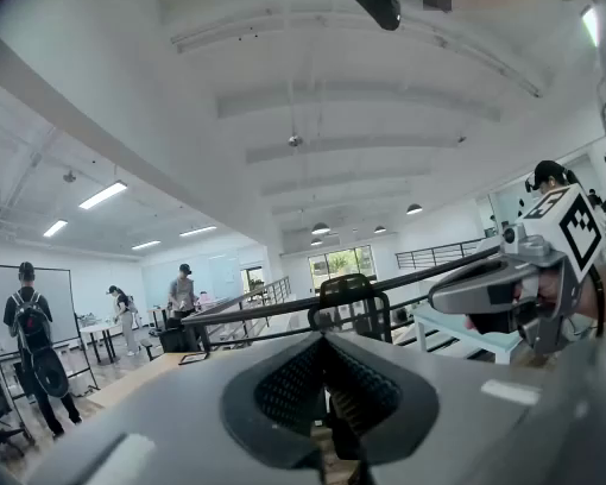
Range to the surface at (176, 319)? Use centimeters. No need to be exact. Along the camera's viewing axis, the surface at (176, 319) is 153 cm out.
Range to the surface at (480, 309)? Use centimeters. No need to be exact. Along the camera's viewing axis, the surface at (480, 309) is 11 cm out.
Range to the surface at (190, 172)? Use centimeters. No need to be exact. Along the camera's viewing axis, the surface at (190, 172) is 158 cm out.
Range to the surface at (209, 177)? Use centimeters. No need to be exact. Along the camera's viewing axis, the surface at (209, 177) is 200 cm out.
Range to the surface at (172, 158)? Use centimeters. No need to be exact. Along the camera's viewing axis, the surface at (172, 158) is 130 cm out.
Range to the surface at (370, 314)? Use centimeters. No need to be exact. Along the camera's viewing axis, the surface at (370, 314) is 102 cm out.
